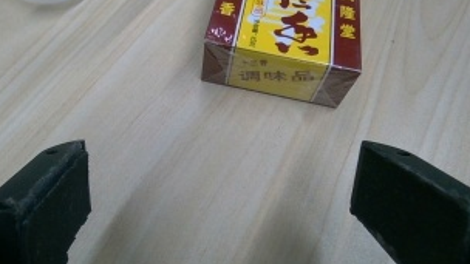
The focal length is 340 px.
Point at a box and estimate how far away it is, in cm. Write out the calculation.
Position in the image: (282, 50)
Opposite edges: (207, 29), (359, 29)
Size in the image = 359 − 207 = 152 px
True size ≈ 6.0 cm
Depth = focal length × true size / size in the image = 340 × 6.0 / 152 = 13.4 cm
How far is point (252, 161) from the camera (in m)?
0.13
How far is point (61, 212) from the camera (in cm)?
7.4
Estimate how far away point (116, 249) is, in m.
0.11
